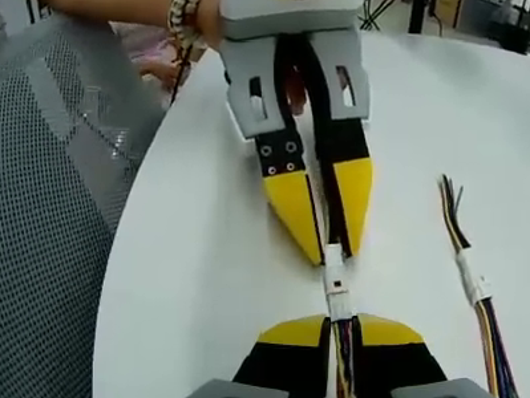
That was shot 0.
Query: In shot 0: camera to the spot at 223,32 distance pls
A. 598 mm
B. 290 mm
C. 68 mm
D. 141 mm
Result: D. 141 mm
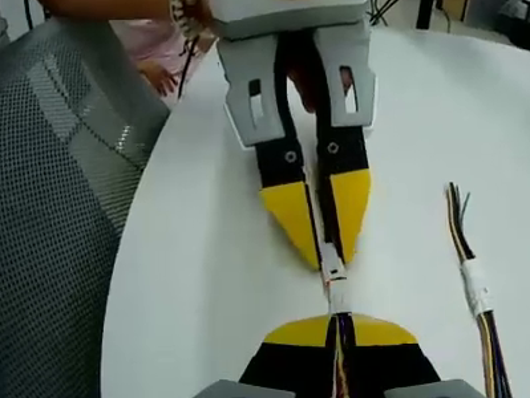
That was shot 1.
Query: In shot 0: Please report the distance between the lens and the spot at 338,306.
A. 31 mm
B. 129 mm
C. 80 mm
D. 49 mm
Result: B. 129 mm
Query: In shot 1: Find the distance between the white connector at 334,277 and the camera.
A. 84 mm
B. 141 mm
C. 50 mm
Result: B. 141 mm
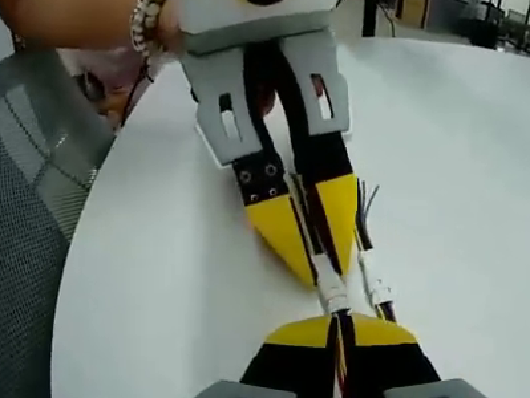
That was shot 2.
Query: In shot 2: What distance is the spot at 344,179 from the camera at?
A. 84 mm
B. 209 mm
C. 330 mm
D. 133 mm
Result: D. 133 mm
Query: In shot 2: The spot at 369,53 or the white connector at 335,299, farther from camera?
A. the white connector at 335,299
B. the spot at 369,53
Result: B. the spot at 369,53
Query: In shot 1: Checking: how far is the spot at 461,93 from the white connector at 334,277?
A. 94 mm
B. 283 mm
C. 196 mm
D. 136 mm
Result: B. 283 mm
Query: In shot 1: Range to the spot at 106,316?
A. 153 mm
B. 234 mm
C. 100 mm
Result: A. 153 mm
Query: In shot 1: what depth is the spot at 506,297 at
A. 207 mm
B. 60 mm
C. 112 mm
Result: C. 112 mm
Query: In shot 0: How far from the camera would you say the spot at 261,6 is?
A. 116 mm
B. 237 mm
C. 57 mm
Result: A. 116 mm
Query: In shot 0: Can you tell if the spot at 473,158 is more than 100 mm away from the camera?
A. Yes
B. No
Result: A. Yes
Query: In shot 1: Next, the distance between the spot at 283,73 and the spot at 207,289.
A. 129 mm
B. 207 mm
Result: A. 129 mm
